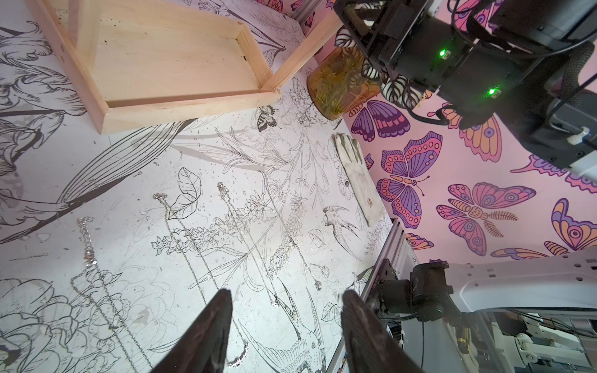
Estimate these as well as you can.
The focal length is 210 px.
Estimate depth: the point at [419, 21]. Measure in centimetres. around 21.7 cm
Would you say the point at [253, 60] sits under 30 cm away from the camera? no
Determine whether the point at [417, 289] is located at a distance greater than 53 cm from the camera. no
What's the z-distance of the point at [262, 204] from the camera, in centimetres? around 34.3 cm
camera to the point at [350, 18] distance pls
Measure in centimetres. around 24.9 cm
